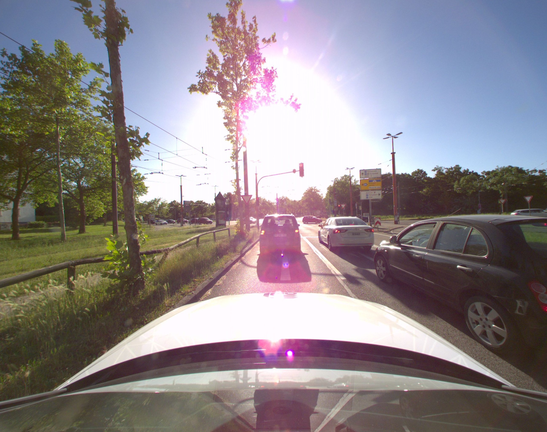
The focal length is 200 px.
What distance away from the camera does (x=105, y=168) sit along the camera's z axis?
77.6 feet

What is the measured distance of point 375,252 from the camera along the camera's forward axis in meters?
5.04

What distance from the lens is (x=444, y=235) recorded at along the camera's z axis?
3.28m

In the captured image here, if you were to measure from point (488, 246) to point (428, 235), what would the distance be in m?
1.03

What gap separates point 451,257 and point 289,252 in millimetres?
5933

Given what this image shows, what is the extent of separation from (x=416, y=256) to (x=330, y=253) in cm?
482

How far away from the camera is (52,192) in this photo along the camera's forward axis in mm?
27808

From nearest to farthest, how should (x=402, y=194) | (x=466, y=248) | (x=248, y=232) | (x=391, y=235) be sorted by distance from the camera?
(x=466, y=248), (x=391, y=235), (x=248, y=232), (x=402, y=194)

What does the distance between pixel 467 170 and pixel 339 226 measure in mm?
72074

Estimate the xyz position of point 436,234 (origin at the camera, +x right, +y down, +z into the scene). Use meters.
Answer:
(2.55, 0.31, 3.28)

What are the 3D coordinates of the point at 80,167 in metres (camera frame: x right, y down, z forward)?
(-27.49, -6.59, 28.65)

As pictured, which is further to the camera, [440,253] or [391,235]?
[391,235]

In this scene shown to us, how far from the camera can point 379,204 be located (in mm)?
65694

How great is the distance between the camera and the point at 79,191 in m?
30.6

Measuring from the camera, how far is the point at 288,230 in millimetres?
8128

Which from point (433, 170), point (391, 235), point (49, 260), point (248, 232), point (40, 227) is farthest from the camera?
point (433, 170)

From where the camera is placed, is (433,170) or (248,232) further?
(433,170)

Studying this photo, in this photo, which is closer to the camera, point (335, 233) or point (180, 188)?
point (335, 233)

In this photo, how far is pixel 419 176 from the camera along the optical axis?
6418 centimetres

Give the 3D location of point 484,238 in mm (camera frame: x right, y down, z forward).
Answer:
(2558, 289, 2524)

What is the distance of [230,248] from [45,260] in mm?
6265

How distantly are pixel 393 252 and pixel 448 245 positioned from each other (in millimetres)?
1040

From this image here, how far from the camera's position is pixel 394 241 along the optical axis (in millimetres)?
4257
